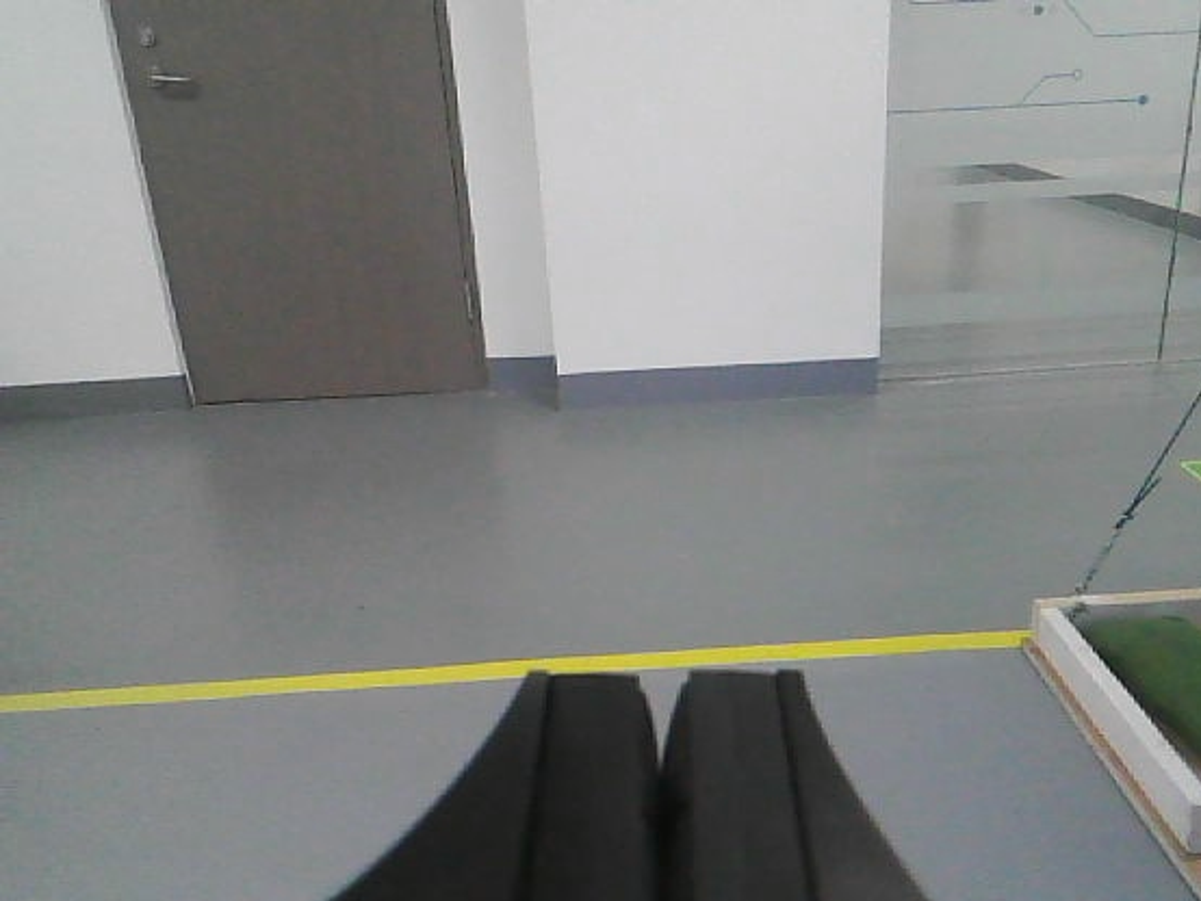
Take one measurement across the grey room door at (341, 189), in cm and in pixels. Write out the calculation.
True span ≈ 92.1 cm
Endpoints: (152, 212), (464, 175)
Span in pixels = √((464 − 152)² + (212 − 175)²) = 314 px
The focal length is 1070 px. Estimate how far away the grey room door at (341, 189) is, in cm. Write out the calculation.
Depth = focal length × true span / span in pixels = 1070 × 92.1 / 314 = 313.8 cm
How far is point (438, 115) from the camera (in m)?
3.071
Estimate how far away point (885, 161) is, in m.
3.000
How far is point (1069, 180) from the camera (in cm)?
309.0
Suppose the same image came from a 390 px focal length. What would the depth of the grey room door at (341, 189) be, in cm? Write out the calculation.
Depth = focal length × true span / span in pixels = 390 × 92.1 / 314 = 114.4 cm
